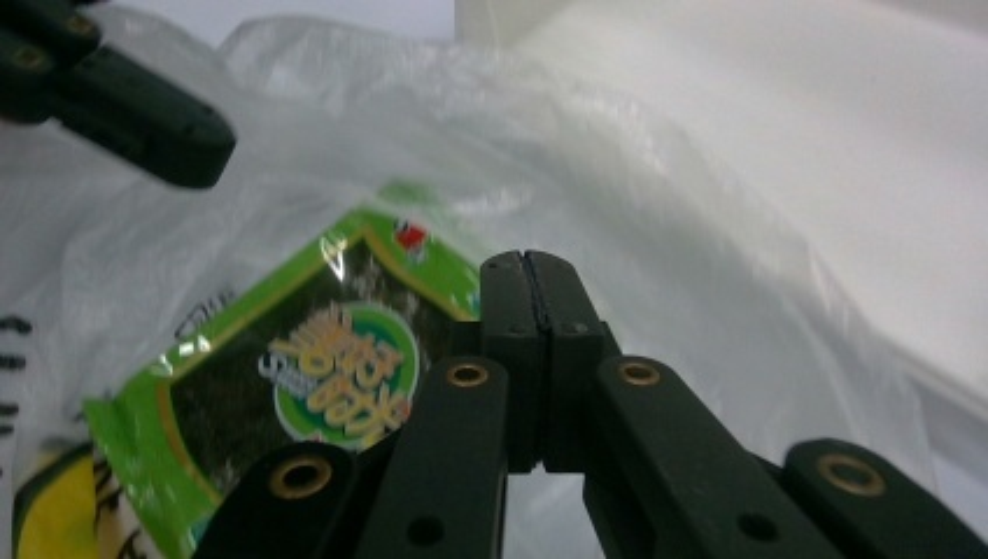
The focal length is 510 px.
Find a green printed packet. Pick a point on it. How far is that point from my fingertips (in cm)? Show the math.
Where the fingertips would meet: at (533, 308), depth ≈ 11.2 cm
Green printed packet: at (299, 369), depth ≈ 17.3 cm
Forward = object depth - fingertip depth = 17.3 - 11.2 = 6.1 cm
Right of the fingertips ≈ -7.5 cm
Down from the fingertips ≈ 2.4 cm
Straight-line distance = sqrt(forward^2 + right^2 + down^2) = sqrt(6.1^2 + (-7.5)^2 + 2.4^2) = 10.0 cm
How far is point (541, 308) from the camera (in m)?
0.087
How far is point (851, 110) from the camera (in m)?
0.227
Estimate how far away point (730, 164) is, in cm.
22.1
